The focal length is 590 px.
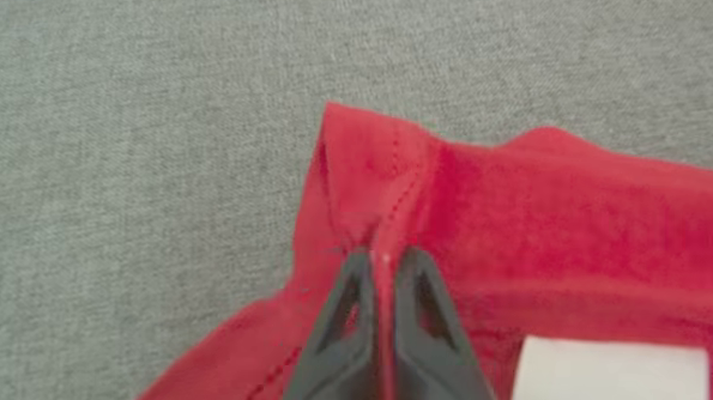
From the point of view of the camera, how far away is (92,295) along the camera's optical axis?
0.109 metres

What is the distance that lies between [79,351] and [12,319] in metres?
0.016

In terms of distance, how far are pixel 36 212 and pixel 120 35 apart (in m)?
0.051

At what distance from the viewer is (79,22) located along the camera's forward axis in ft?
0.492

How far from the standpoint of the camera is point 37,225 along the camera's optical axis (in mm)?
118

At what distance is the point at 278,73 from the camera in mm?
133

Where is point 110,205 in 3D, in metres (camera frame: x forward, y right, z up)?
(0.118, -0.049, -0.001)

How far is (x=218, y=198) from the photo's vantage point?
0.117 m

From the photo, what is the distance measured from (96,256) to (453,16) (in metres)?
0.094

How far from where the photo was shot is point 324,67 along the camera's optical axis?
13.2 cm

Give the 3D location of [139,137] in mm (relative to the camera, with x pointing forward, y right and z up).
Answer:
(126, -47, 14)

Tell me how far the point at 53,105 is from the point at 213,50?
0.125 feet

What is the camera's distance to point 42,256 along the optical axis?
4.48 inches

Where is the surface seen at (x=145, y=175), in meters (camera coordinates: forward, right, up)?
(0.121, -0.043, 0.005)

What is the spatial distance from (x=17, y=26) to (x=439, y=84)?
0.110m

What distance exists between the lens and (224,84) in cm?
13.3

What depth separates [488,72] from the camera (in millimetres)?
127
